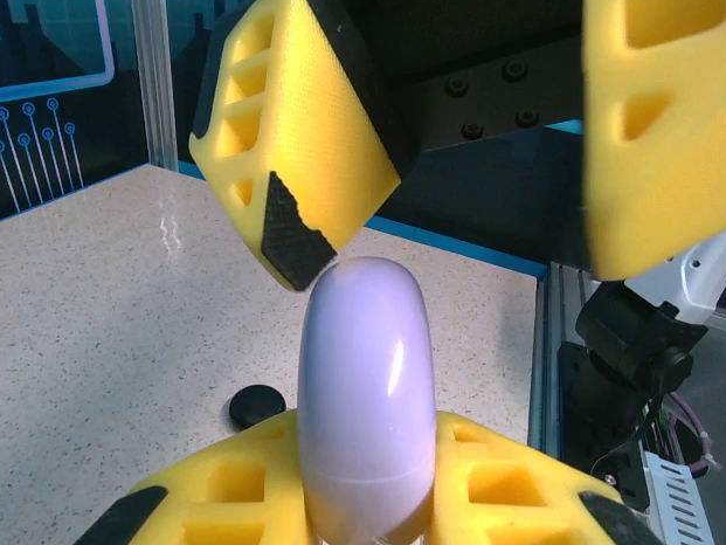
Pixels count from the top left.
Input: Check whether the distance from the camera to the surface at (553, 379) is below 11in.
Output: No.
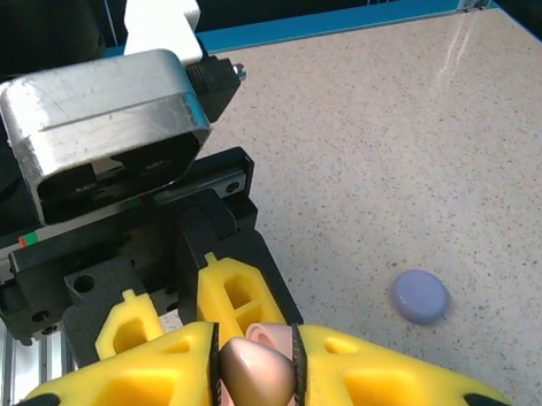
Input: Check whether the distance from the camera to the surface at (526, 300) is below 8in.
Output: No.
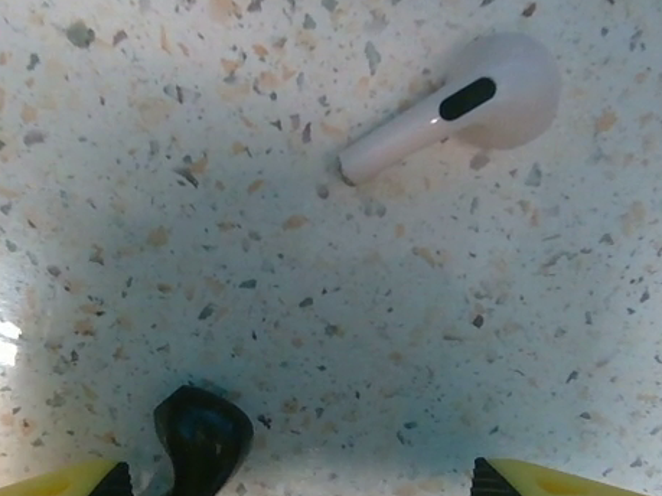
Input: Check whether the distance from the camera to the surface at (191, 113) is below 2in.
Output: No.
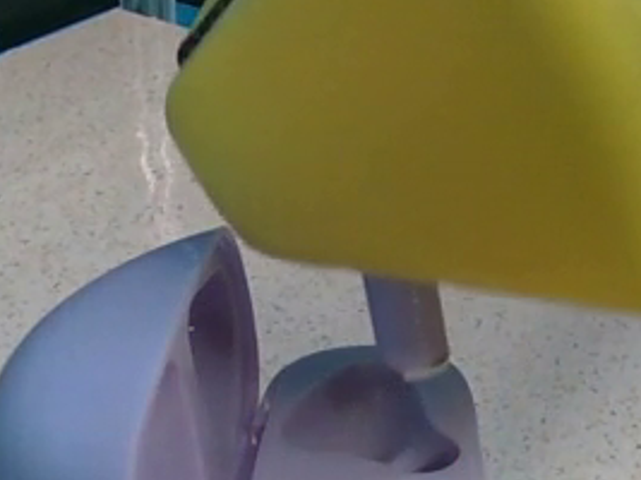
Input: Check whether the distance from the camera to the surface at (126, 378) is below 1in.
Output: No.
